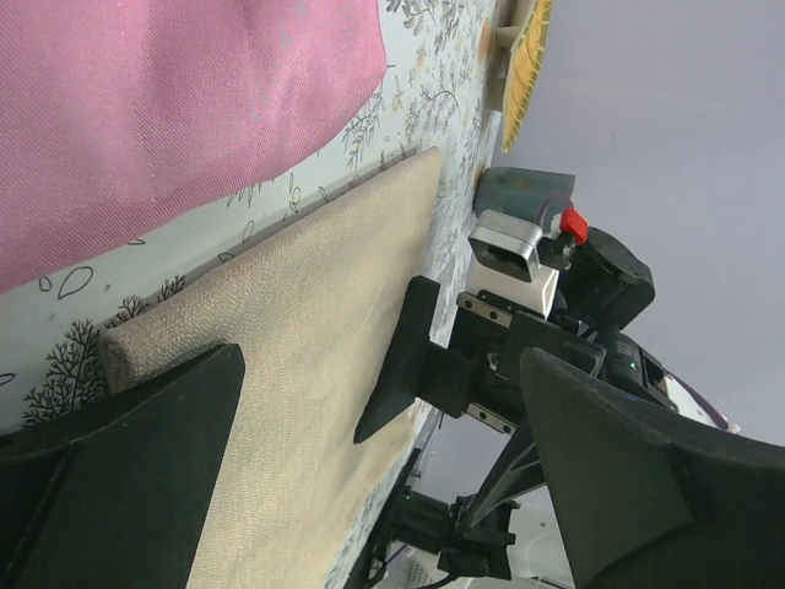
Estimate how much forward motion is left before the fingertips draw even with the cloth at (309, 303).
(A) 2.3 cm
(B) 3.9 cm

B

